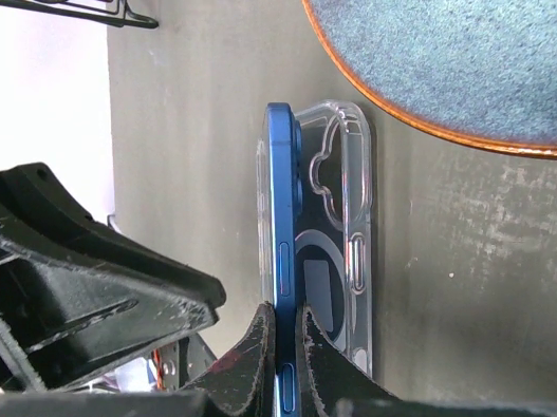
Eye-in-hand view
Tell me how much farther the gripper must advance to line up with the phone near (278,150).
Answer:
Roughly 2.8 cm ahead of the tips.
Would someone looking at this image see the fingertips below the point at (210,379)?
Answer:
No.
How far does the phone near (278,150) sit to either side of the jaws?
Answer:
0.3 cm left or so.
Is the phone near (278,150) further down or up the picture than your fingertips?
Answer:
The phone near (278,150) is further up in the picture.
